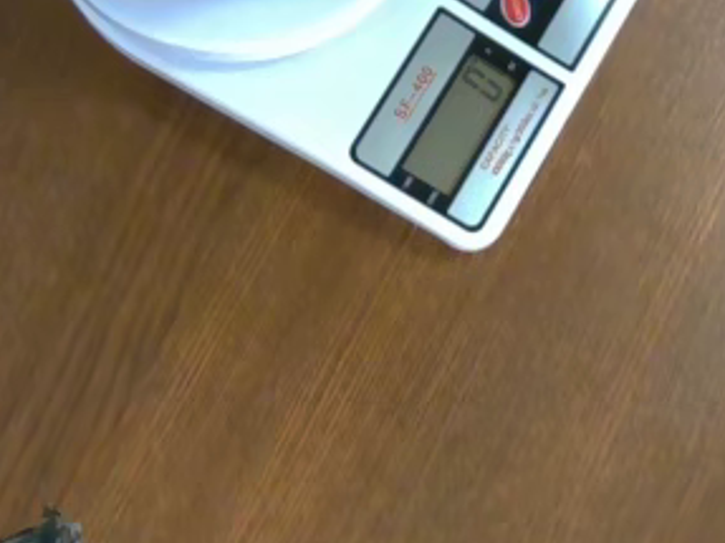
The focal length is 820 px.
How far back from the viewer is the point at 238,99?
1.002 ft

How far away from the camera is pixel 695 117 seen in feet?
1.030

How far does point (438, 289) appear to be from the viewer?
0.312 meters

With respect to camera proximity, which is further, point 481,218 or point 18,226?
point 18,226

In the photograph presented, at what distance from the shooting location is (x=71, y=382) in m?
0.318

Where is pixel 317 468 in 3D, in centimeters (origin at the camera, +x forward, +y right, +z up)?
(30.5, -1.6, -7.2)

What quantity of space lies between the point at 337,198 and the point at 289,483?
108 millimetres

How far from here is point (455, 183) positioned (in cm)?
30.0

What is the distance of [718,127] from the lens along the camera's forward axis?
1.025ft

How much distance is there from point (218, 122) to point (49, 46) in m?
0.074

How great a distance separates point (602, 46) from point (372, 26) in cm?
8.8

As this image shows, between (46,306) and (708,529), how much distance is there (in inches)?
10.25

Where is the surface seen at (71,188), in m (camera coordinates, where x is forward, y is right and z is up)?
(0.331, -0.109, 0.032)

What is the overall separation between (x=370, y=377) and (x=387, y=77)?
11.1cm

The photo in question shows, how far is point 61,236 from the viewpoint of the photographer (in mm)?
328

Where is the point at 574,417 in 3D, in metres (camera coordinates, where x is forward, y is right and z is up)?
(0.299, 0.080, -0.055)

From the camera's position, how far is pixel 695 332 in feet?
0.984

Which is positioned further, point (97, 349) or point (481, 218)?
point (97, 349)

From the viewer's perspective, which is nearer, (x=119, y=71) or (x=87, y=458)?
(x=87, y=458)

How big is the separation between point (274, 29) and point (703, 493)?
0.229 meters

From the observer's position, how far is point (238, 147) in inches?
12.92
